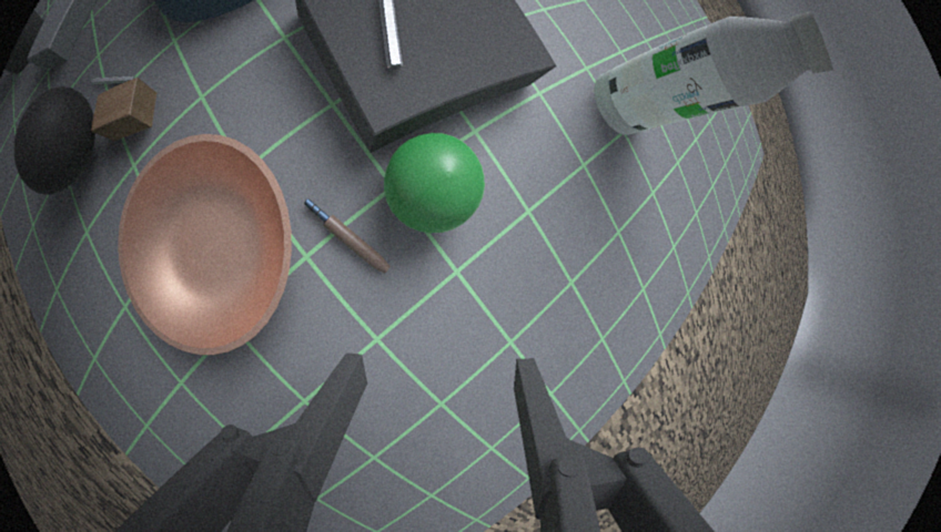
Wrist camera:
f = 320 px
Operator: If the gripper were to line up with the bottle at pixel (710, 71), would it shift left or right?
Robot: I'd say right.
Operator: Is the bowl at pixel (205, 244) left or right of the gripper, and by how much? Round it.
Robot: Roughly 11 cm to the left.
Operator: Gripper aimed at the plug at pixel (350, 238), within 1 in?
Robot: no
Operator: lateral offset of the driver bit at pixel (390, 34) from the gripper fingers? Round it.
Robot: Should be 2 cm to the left.
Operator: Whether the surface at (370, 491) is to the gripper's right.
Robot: no
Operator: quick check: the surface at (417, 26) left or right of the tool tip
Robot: Left for the surface at (417, 26).
